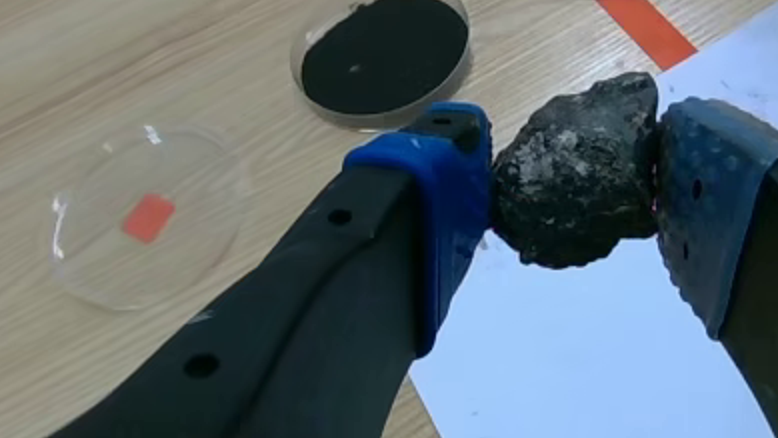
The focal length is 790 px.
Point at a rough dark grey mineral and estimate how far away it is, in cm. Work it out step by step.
Location: (573, 191)
Edges: (575, 95), (575, 265)
Size in the image = 265 - 95 = 170 px
Actual size ~ 2.9 cm
Distance from the camera = focal length * actual size / size in the image = 790 * 2.9 / 170 = 13.5 cm
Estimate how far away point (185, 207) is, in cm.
35.4
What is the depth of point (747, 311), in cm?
11.3
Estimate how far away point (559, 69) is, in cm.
36.9
